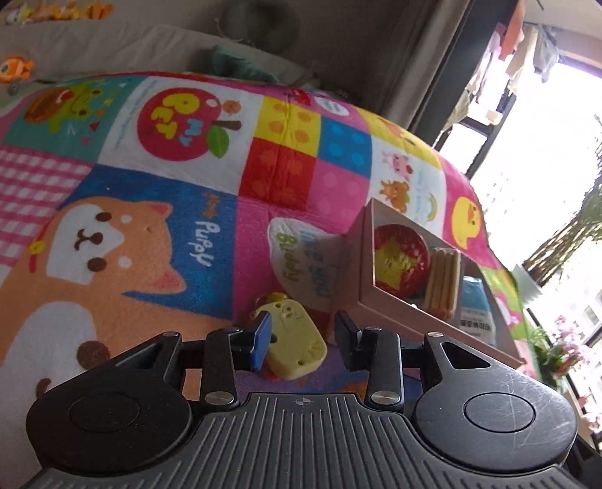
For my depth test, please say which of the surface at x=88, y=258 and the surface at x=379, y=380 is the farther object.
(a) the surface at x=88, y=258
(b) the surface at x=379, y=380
(a) the surface at x=88, y=258
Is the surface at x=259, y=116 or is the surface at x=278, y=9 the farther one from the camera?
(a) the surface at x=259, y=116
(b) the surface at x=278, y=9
(b) the surface at x=278, y=9
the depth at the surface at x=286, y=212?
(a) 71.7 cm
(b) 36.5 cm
(b) 36.5 cm
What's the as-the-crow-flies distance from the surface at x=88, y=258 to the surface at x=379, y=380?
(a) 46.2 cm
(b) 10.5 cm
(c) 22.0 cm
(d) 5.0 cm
(c) 22.0 cm
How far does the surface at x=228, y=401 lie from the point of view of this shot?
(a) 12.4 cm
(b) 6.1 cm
(b) 6.1 cm
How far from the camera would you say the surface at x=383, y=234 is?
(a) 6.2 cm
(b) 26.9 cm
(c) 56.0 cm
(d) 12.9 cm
(b) 26.9 cm
